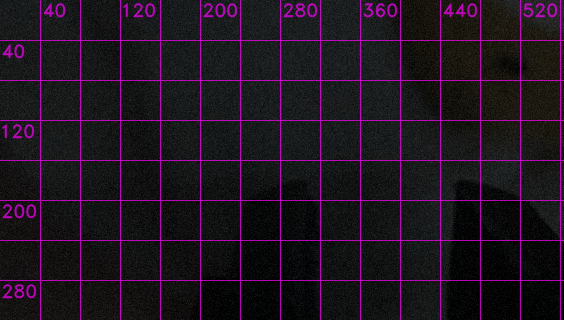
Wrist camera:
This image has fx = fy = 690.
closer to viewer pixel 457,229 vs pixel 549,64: pixel 457,229
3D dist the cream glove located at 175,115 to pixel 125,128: 1 inch
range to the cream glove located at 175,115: 4 inches
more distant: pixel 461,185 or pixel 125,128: pixel 125,128
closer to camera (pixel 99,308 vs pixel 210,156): pixel 210,156
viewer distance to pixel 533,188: 5 inches
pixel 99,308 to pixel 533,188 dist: 4 inches
